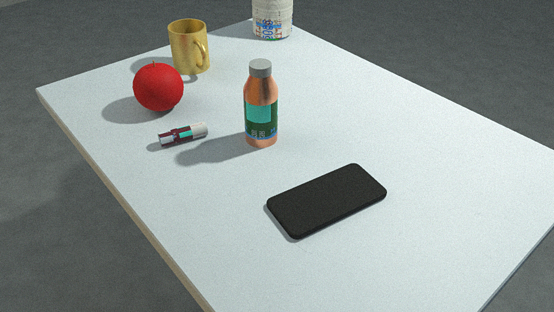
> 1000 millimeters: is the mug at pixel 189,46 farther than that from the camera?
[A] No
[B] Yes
A
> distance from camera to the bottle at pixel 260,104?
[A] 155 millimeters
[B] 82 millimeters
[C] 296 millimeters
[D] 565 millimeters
D
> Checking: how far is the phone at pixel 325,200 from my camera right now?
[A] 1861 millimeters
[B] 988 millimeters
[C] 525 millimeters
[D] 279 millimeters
C
